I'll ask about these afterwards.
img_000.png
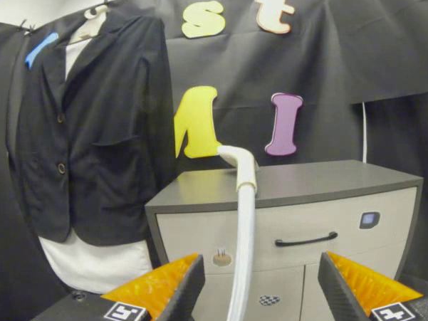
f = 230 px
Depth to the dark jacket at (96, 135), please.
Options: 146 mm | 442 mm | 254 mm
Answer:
442 mm
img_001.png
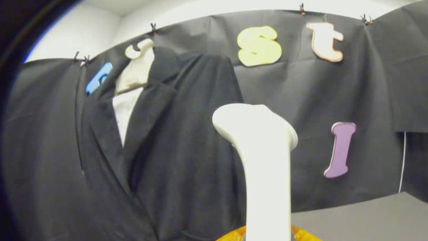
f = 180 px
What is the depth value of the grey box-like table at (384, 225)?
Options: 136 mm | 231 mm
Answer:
231 mm
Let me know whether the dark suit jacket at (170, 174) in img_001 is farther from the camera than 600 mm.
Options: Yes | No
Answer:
No
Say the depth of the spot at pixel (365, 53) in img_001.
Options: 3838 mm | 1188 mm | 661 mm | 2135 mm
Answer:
661 mm
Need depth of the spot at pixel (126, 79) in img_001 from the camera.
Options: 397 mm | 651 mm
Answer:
397 mm
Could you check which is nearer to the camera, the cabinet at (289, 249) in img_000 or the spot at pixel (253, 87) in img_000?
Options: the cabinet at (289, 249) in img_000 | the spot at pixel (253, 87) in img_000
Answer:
the cabinet at (289, 249) in img_000
